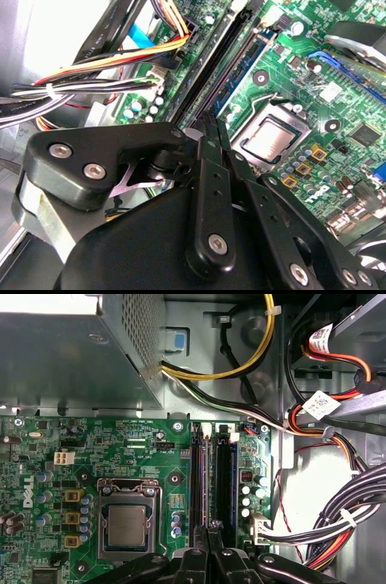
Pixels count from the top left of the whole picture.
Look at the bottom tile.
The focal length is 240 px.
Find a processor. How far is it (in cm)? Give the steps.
Position in the image: (127, 525)
Opposite edges: (127, 505), (127, 547)
Size in pixels = 547 - 505 = 42 px
Real size: about 3.3 cm
Depth = focal length * real size / size in pixels = 240 * 3.3 / 42 = 18.9 cm
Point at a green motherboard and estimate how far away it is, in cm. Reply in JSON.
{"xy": [121, 446], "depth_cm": 19.9}
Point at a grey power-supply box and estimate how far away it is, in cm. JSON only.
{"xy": [73, 361], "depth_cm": 9.3}
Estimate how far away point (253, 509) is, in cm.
19.2
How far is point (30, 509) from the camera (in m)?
0.20
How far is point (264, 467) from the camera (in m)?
0.20
